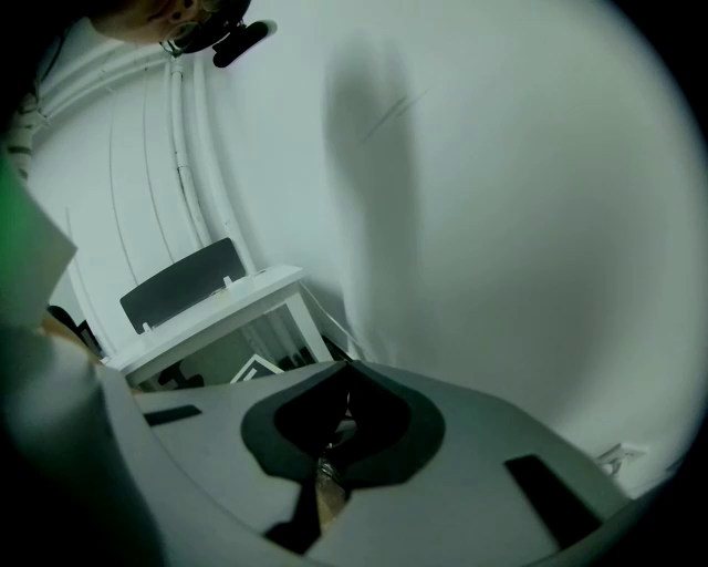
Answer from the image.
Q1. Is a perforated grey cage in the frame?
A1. no

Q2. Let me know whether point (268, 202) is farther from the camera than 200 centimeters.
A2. no

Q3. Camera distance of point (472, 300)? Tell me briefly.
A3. 24.4 centimeters or so.

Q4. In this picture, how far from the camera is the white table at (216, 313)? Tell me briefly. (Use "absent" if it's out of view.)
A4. 35.6 centimeters.

